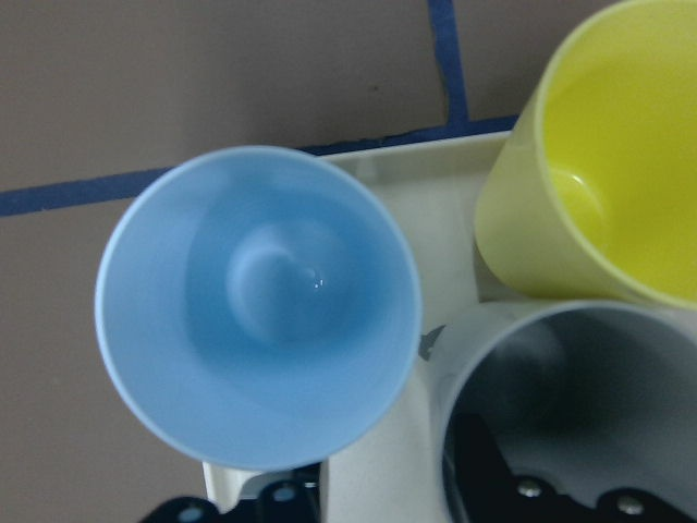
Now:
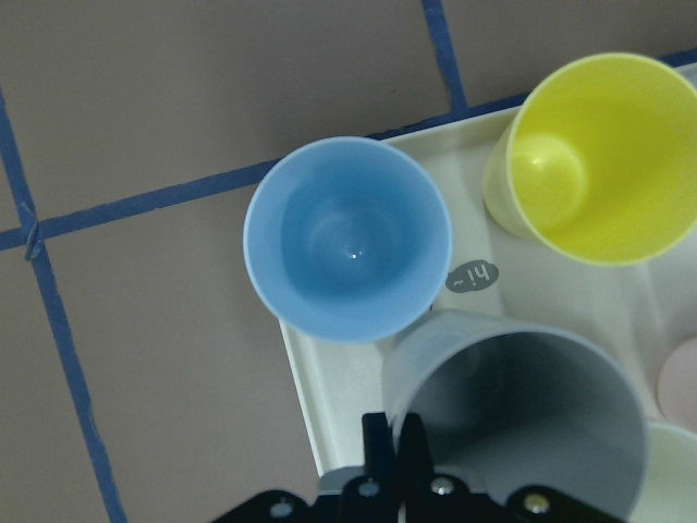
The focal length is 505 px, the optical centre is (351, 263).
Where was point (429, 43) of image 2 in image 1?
[428, 30]
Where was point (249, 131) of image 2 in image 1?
[177, 119]
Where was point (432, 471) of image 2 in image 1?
on the gripper
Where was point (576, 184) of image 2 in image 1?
[600, 239]
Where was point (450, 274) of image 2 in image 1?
[423, 337]
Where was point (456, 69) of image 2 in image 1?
[460, 69]
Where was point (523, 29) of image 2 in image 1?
[551, 27]
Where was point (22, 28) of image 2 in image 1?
out of view
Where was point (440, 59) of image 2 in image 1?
[440, 53]
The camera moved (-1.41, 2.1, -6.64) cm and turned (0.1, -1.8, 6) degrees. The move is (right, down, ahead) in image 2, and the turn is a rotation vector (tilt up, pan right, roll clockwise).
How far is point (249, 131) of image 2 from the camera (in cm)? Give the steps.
In image 1: (177, 119)
Lens distortion: small
With the camera's turn undone = (177, 119) rotated by (-0.1, 1.8, -6) degrees = (181, 139)
Shift in x = 181 - 249 = -68 px
Pixels from centre = 181 - 351 = -170 px
Depth = (focal length * move right - pixels from centre * move ahead) / shift = (505 * (-1.41) - (-170) * (-6.64)) / (-68) = (-712.05 - 1128.8) / (-68) = -1840.85 / (-68) = 27.1 cm
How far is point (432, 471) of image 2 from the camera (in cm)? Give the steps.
In image 1: it moves with the camera, so can't triangulate
Depth ≈ 12.1 cm
